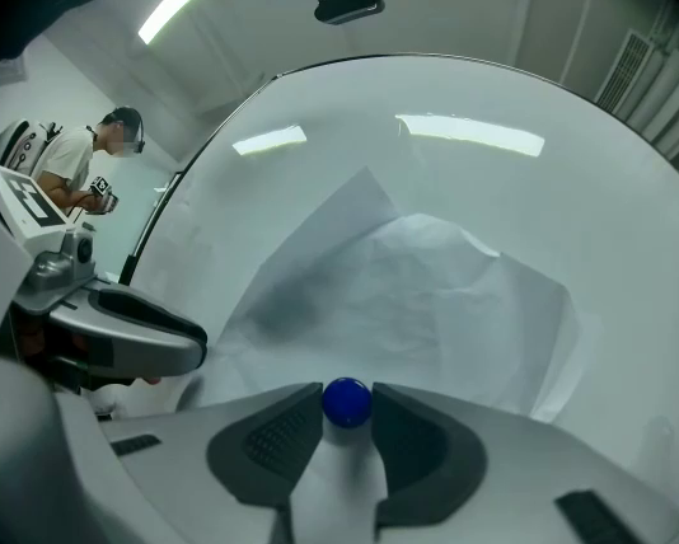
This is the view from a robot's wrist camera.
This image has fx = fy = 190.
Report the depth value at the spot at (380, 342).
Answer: 4.0 inches
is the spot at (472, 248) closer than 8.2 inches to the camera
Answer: yes
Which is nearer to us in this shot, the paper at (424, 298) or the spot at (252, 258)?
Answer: the paper at (424, 298)
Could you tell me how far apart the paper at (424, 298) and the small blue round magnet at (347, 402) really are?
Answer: 3.1 inches
